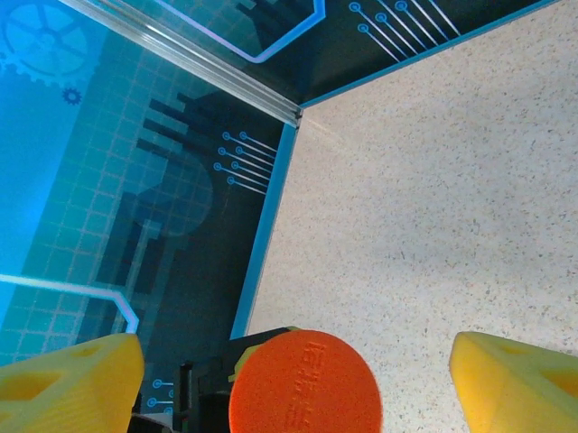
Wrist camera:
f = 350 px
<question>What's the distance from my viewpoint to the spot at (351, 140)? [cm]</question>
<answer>Around 64.0 cm.</answer>
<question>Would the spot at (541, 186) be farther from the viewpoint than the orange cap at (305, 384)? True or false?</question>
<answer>True.</answer>
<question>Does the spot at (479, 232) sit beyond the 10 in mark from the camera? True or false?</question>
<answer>True.</answer>
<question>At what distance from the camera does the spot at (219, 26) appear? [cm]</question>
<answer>Around 65.0 cm.</answer>
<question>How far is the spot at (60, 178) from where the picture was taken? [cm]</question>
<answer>Around 61.5 cm.</answer>
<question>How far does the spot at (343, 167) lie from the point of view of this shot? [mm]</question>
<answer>Around 636 mm.</answer>
